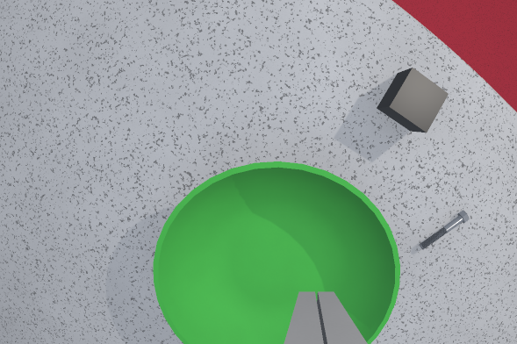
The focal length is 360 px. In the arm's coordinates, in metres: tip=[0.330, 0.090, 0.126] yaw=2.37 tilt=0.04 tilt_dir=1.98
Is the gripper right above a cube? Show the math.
Cube: at (412, 100)
Where the gripper would land: (300, 235)
Error right in the image ≈ 0.058 m
Error up in the image ≈ 0.082 m
Image right, in the arm's axes = (cos(yaw), sin(yaw)) = (cos(2.37), sin(2.37)) = (-0.717, 0.697)
Image up, in the arm's axes = (-sin(yaw), cos(yaw)) = (-0.697, -0.717)
Move = error right * image right + error up * image up = 0.058 * (-0.717, 0.697) + 0.082 * (-0.697, -0.717) = (-0.099, -0.018) m
Goal = tip + move = (0.330, 0.090) + (-0.099, -0.018) = (0.231, 0.072) m
Length of the move = sqrt((-0.099)^2 + (-0.018)^2) = 0.101 m
Lined up (within 0.02 m)? 0.101 >= 0.02, so no
